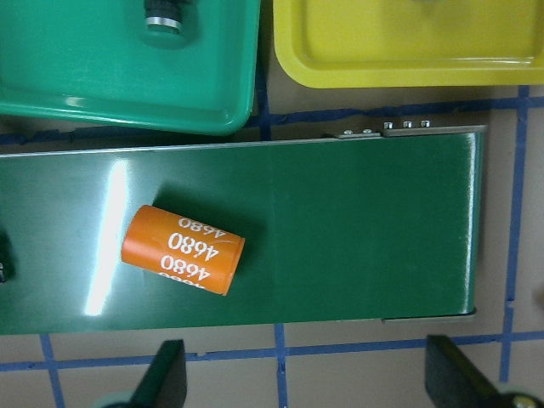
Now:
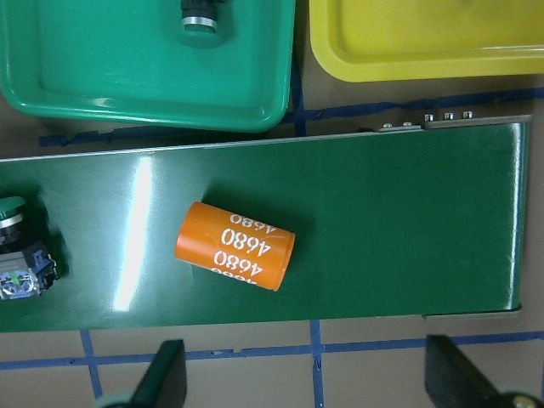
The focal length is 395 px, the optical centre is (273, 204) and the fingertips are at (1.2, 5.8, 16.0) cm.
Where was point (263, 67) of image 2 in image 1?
[228, 70]
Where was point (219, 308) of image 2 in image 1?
[171, 313]
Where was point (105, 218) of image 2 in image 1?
[55, 219]
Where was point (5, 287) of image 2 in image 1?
out of view
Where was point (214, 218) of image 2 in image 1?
[162, 222]
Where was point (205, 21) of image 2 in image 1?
[169, 22]
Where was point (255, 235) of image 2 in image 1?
[203, 239]
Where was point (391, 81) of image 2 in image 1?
[355, 88]
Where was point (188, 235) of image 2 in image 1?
[134, 238]
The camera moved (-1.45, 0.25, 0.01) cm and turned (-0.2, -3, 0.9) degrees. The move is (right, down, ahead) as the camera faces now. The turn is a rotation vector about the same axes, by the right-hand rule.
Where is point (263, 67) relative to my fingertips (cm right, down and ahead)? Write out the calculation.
In image 1: (228, 70)
Lens distortion: small
Corrected for the turn = (228, 70) rotated by (0.2, 3, -0.9) degrees = (247, 70)
Shift in x = 247 − 263 = -16 px
Pixels from centre = 247 − 273 = -26 px
Depth = (focal length × move right − pixels from centre × move ahead) ÷ shift = (395 × (-1.45) − (-26) × 0.01) ÷ (-16) = (-572.75 − (-0.26)) ÷ (-16) = -572.49 ÷ (-16) = 35.8 cm
Right of the camera = (x − centre x) × depth ÷ focal length = (263 − 273) × 35.8 ÷ 395 = -0.9 cm
Down from the camera = (y − centre y) × depth ÷ focal length = (67 − 204) × 35.8 ÷ 395 = -12.4 cm
From the fingertips = (right, down, depth) − fingertips = (-0.9, -12.4, 35.8) − (1.2, 5.8, 16.0) = (-2.1, -18.2, 19.8) cm
Would the fingertips close on that exact spot? no
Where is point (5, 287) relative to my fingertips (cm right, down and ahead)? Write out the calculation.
In image 1: out of view, so can't triangulate
Depth by eye ≈ 30.6 cm
Right of the camera ≈ -20.9 cm
Down from the camera ≈ 6.5 cm
From the fingertips = (right, down, depth) − fingertips = (-20.9, 6.5, 30.6) − (1.2, 5.8, 16.0) = (-22.1, 0.7, 14.6) cm
Would the fingertips close on that exact spot? no
